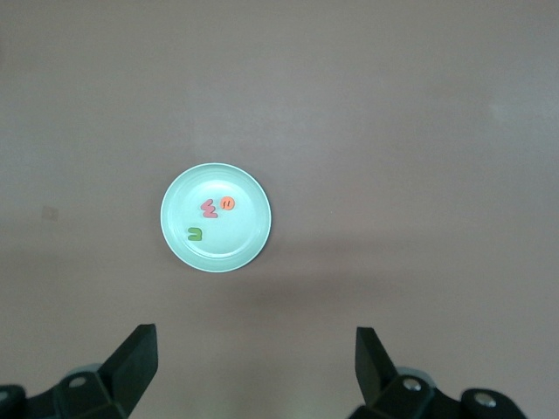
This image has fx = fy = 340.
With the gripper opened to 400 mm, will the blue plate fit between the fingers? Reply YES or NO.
YES.
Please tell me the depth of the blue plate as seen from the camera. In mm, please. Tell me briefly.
626 mm from the camera.
